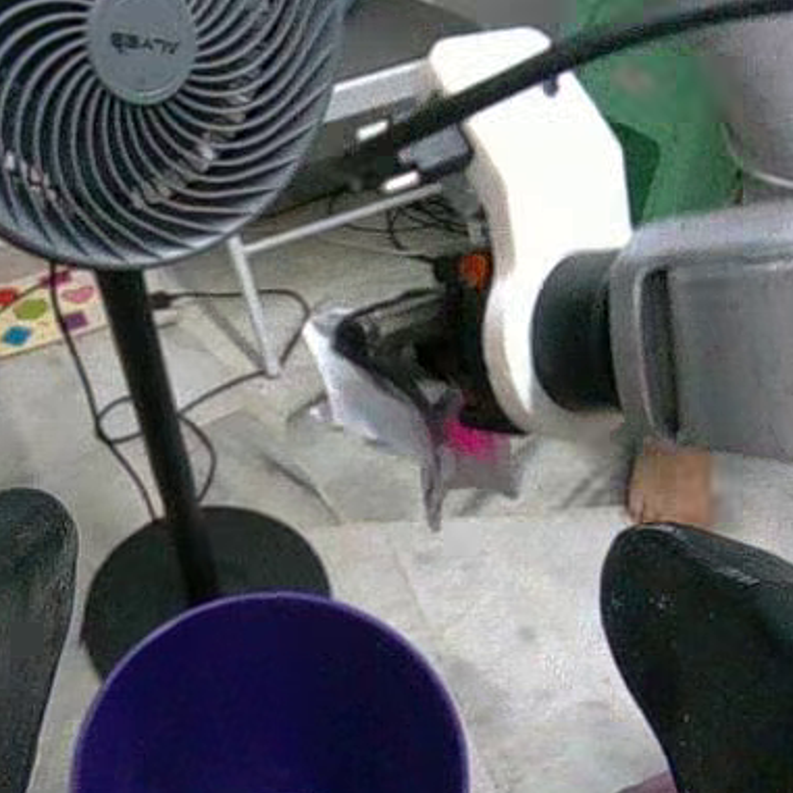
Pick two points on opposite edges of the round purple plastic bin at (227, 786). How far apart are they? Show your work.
True span: about 26.4 cm
Opposite edges: (73, 786), (467, 786)
Span in the image = 467 - 73 = 394 px
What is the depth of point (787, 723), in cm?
7.0
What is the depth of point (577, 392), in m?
0.239
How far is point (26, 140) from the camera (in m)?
0.456
